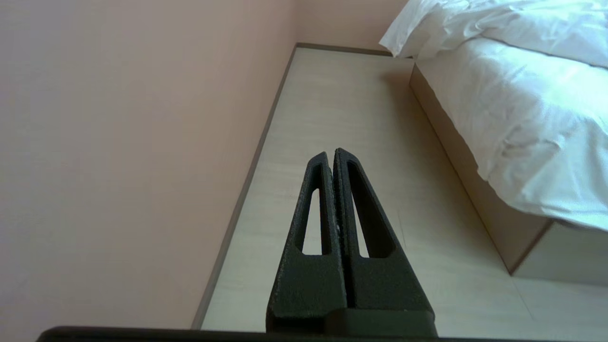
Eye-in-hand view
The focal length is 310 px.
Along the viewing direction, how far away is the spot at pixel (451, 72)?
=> The camera is 108.5 centimetres from the spot at pixel (451, 72).
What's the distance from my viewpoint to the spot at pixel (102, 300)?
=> Roughly 36.8 centimetres.
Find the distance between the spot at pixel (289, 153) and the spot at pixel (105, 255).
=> About 102.8 centimetres apart.
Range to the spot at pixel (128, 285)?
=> Maybe 41.9 centimetres.
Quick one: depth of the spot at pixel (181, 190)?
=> It's 56.5 centimetres away.
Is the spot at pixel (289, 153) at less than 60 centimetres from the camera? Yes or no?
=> no
